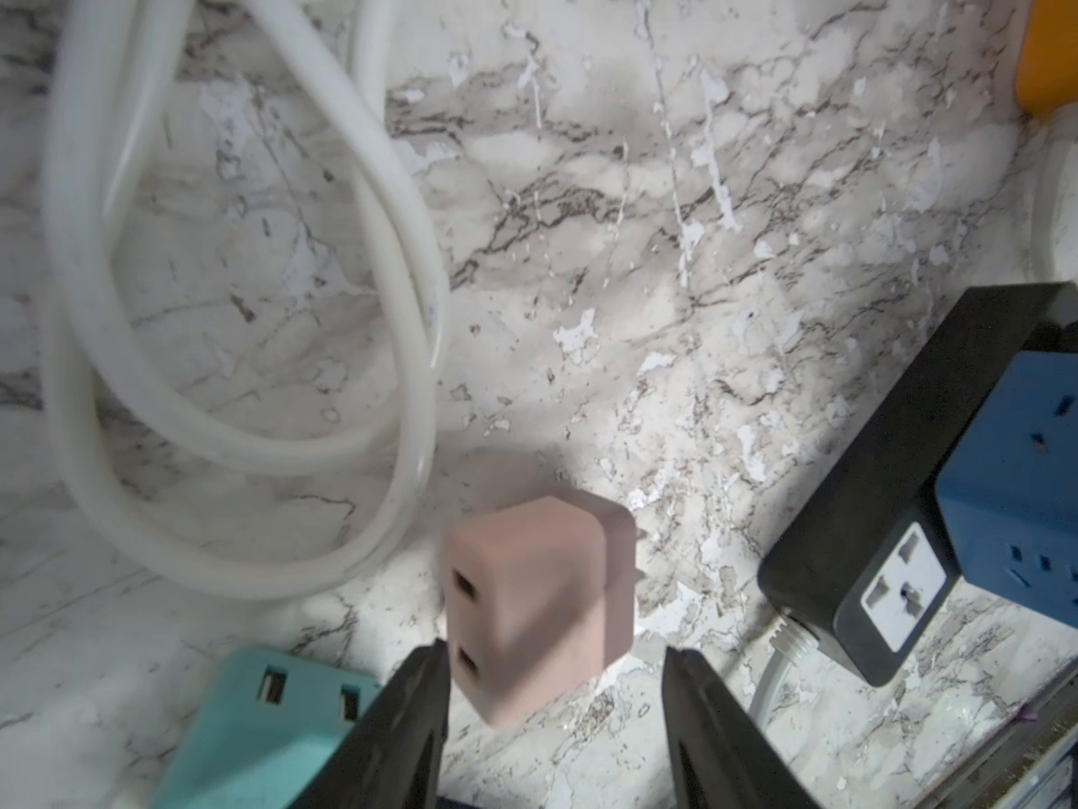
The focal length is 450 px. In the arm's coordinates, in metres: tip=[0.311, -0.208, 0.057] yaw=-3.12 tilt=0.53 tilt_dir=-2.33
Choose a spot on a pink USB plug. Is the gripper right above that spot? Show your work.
Pink USB plug: at (540, 563)
Going straight down, the gripper lands at: (540, 648)
Error right in the picture ~ 0.000 m
Error up in the picture ~ 0.019 m
Picture right, in the arm's axes = (cos(yaw), sin(yaw)) = (cos(-3.12), sin(-3.12)) = (-1.000, -0.022)
Picture up, in the arm's axes = (-sin(yaw), cos(yaw)) = (0.022, -1.000)
Move = error right * picture right + error up * picture up = 0.000 * (-1.000, -0.022) + 0.019 * (0.022, -1.000) = (0.000, -0.019) m
Goal = tip + move = (0.311, -0.208) + (0.000, -0.019) = (0.311, -0.227) m
Length of the move = sqrt(0.000**2 + (-0.019)**2) = 0.019 m
Lined up (within 0.02 m)? 0.019 < 0.02, so yes
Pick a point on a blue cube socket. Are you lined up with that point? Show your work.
Blue cube socket: at (1066, 481)
Going straight down, the gripper lands at: (540, 648)
Error right in the picture ~ 0.148 m
Error up in the picture ~ 0.029 m
Picture right, in the arm's axes = (cos(yaw), sin(yaw)) = (cos(-3.12), sin(-3.12)) = (-1.000, -0.022)
Picture up, in the arm's axes = (-sin(yaw), cos(yaw)) = (0.022, -1.000)
Move = error right * picture right + error up * picture up = 0.148 * (-1.000, -0.022) + 0.029 * (0.022, -1.000) = (-0.147, -0.032) m
Goal = tip + move = (0.311, -0.208) + (-0.147, -0.032) = (0.164, -0.240) m
Length of the move = sqrt((-0.147)**2 + (-0.032)**2) = 0.150 m
Lined up (within 0.02 m)? 0.150 >= 0.02, so no
